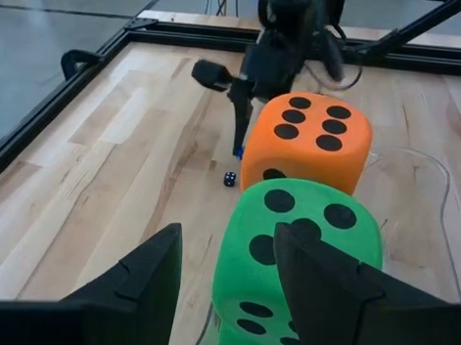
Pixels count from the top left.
[request] If the gripper swept sideways toward the orange die at x=308, y=143, which of its sides, left or right, would the gripper reach first, as seen from the camera?
[reply] left
[request] If you cropped rows off the bottom of the photo one at a time, which of the orange die at x=308, y=143 or the green die at x=298, y=201 would disappear first?
[reply] the green die
